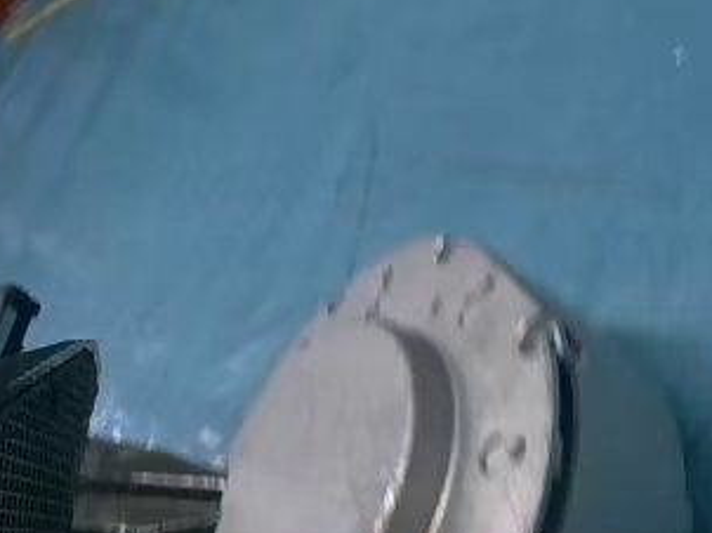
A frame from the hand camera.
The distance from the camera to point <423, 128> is 26.4 cm.
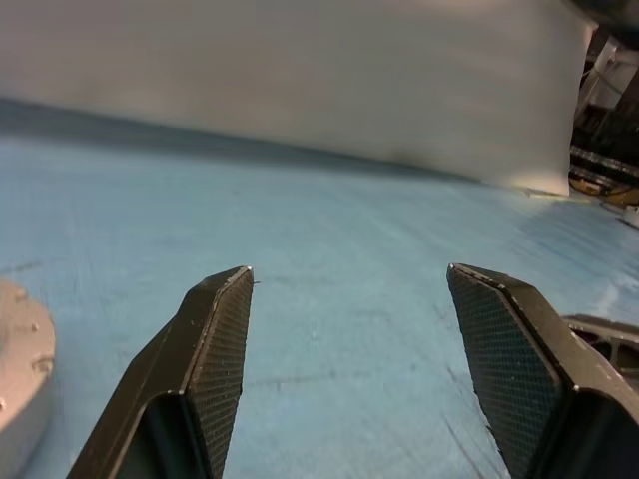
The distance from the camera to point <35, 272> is 20.0 cm.
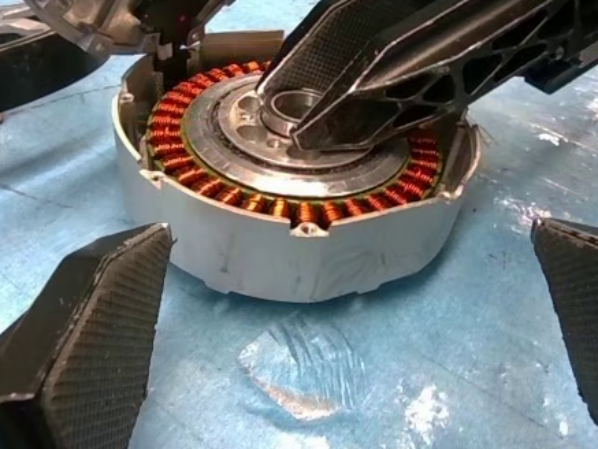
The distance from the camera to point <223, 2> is 15.4 cm.
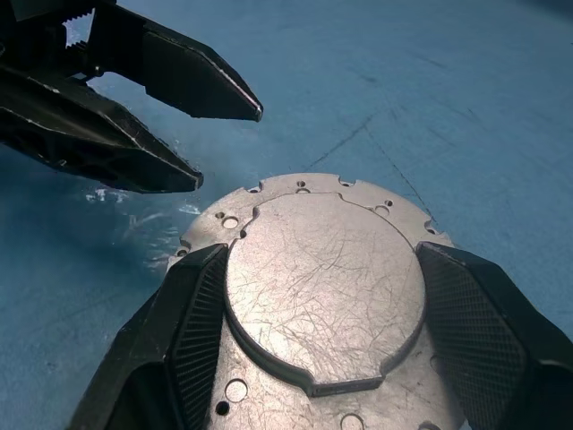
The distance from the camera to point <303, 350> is 8.1 cm.
